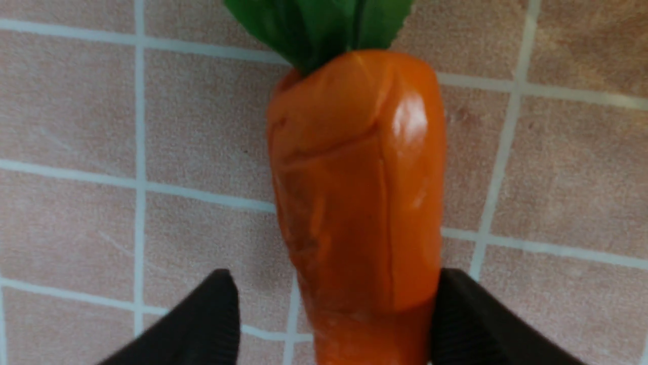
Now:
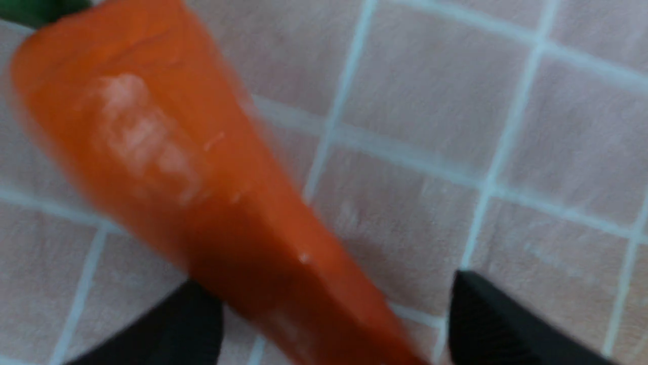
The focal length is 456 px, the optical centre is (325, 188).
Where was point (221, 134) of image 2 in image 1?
moved
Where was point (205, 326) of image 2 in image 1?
on the gripper
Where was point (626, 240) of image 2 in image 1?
out of view
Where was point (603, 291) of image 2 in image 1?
out of view
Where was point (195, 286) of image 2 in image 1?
on the gripper
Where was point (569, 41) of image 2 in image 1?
out of view
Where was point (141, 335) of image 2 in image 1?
on the gripper
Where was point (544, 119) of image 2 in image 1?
out of view
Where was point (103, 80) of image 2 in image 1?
moved
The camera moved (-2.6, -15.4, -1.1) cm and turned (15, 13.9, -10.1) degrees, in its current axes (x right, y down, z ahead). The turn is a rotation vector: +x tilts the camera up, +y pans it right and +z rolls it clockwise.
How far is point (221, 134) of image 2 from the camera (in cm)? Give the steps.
Match in image 1: it moved, so can't triangulate
Depth by eye ≈ 10.7 cm
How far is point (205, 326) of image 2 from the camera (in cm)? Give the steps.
Match in image 1: it moves with the camera, so can't triangulate
Depth by eye ≈ 10.0 cm
